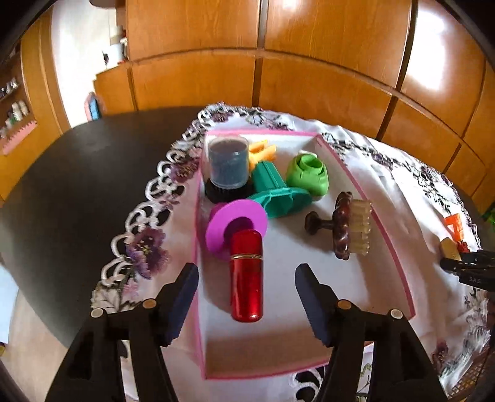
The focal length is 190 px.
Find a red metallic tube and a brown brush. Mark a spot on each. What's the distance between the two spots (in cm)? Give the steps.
Red metallic tube: at (245, 275), depth ≈ 13.7 cm
Brown brush: at (346, 225), depth ≈ 14.7 cm
Offset across the image ≈ 9.3 cm
Depth offset = 14.7 − 13.7 = 1.0 cm
Distance = √(offset across the image² + depth offset²) = √(9.3² + 1.0²) = 9.4 cm
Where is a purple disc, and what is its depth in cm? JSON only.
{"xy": [236, 225], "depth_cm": 15.7}
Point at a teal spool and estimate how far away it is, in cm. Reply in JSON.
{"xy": [274, 192], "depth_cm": 18.0}
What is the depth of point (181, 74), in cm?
39.5
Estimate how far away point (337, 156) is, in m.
0.248
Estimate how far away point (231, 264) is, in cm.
14.6
